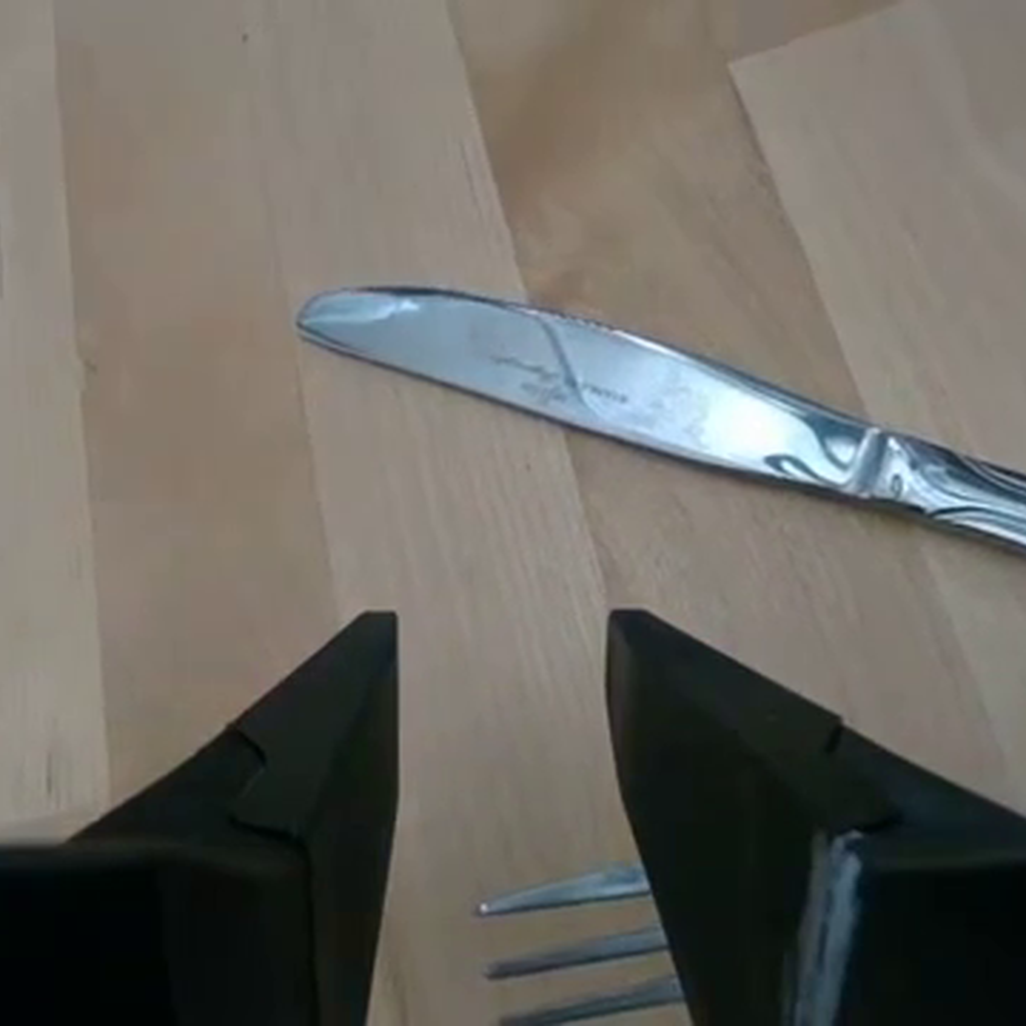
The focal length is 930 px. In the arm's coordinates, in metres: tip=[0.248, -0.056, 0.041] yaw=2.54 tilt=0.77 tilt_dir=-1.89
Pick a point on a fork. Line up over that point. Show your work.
Fork: pixel (619, 882)
Where the gripper would land: (551, 719)
Offset right in the picture ≈ 0.008 m
Offset up in the picture ≈ -0.025 m
Picture right, in the arm's axes = (cos(yaw), sin(yaw)) = (cos(2.54), sin(2.54)) = (-0.824, 0.566)
Picture up, in the arm's axes = (-sin(yaw), cos(yaw)) = (-0.566, -0.824)
Move = offset right × picture right + offset up × picture up = 0.008 × (-0.824, 0.566) + (-0.025) × (-0.566, -0.824) = (0.008, 0.025) m
Goal = tip + move = (0.248, -0.056) + (0.008, 0.025) = (0.256, -0.031) m
Distance to move = √(0.008² + 0.025²) = 0.026 m
Already lined up (within 0.02 m)? 0.026 ≥ 0.02, so no
